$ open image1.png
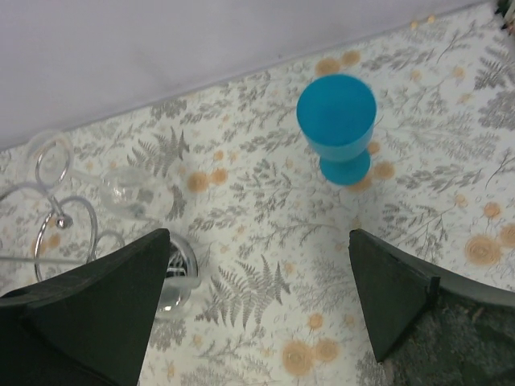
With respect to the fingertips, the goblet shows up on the right side of the frame.
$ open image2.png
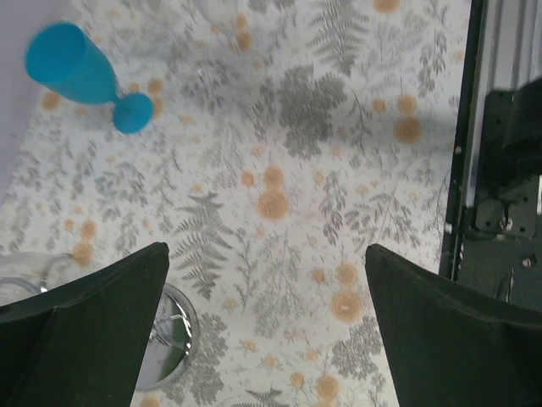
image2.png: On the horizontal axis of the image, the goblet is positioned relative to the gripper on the left.
